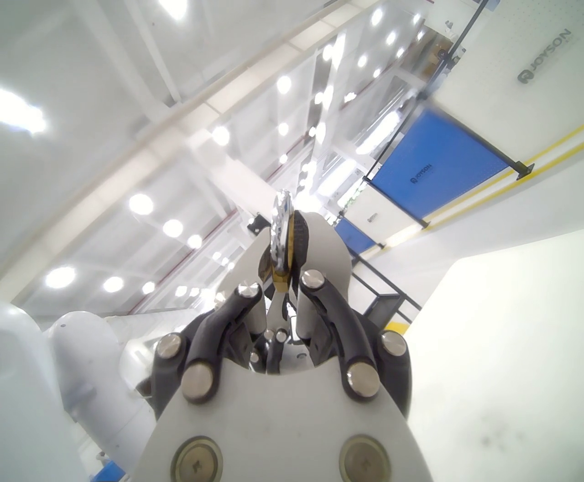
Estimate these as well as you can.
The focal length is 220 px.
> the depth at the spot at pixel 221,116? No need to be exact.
106in
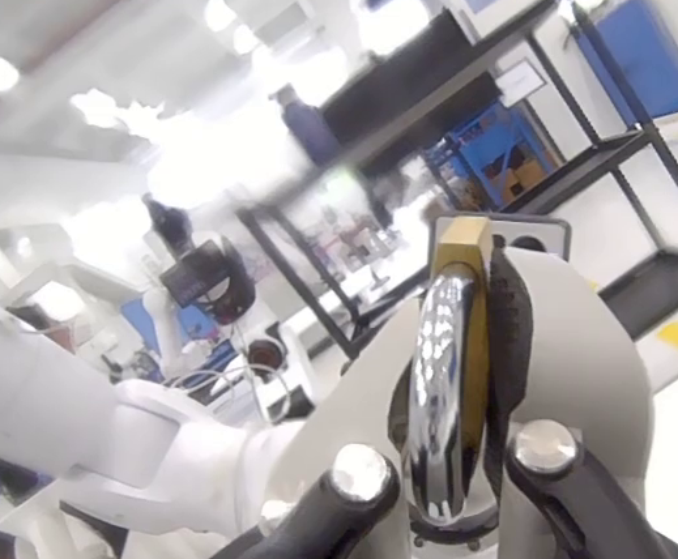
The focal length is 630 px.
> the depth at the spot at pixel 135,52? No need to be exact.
202in
